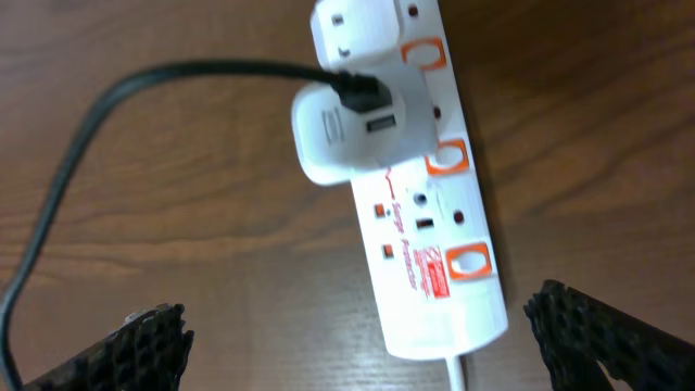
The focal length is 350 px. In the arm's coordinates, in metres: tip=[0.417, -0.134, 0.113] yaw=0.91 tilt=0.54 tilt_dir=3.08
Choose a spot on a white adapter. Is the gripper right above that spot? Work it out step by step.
White adapter: at (351, 142)
Spot straight below the gripper: (404, 262)
Offset right in the picture ≈ -0.018 m
Offset up in the picture ≈ 0.059 m
Picture right, in the arm's axes = (cos(yaw), sin(yaw)) = (cos(0.91), sin(0.91)) = (0.614, 0.790)
Picture up, in the arm's axes = (-sin(yaw), cos(yaw)) = (-0.790, 0.614)
Move = offset right · picture right + offset up · picture up = -0.018 · (0.614, 0.790) + 0.059 · (-0.790, 0.614) = (-0.058, 0.022) m
New position = tip + move = (0.417, -0.134) + (-0.058, 0.022) = (0.359, -0.112) m
Length of the move = √((-0.058)² + 0.022²) = 0.062 m
Lined up (within 0.02 m)? 0.062 ≥ 0.02, so no
